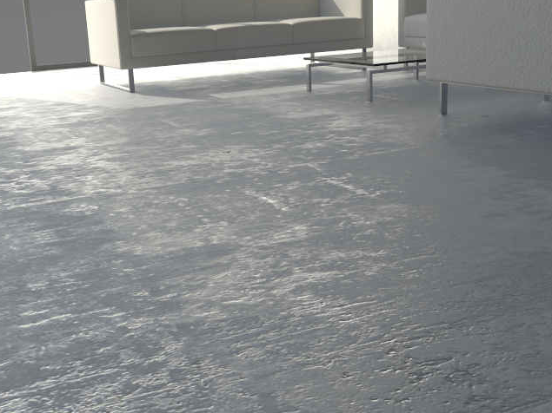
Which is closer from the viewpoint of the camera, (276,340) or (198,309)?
(276,340)

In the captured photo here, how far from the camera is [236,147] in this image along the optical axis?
2894 mm

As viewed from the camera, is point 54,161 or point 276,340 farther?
point 54,161

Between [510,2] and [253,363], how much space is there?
217 cm

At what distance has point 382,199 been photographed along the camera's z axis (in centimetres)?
209

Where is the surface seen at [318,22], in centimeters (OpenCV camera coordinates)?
(29, -127, 535)

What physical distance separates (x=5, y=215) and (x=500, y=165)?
58.4 inches

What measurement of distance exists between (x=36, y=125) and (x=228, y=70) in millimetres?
2602

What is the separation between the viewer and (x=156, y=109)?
4036 millimetres

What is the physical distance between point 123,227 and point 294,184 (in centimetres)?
59

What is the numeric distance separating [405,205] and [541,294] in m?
0.65

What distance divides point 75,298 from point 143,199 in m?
0.76

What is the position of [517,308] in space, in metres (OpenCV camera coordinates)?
(0.41, 0.18, 1.35)

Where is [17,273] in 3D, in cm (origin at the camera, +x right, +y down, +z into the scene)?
(-55, 14, 161)

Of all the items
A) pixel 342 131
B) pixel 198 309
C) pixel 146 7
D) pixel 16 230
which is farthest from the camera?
pixel 146 7

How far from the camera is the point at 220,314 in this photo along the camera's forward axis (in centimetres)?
136

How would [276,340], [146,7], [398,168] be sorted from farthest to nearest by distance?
[146,7], [398,168], [276,340]

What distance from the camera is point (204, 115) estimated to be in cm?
374

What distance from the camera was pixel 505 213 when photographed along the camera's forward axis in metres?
1.92

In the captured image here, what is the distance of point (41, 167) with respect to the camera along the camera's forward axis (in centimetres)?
270

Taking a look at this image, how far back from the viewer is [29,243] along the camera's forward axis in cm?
182

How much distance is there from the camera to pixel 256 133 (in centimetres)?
319
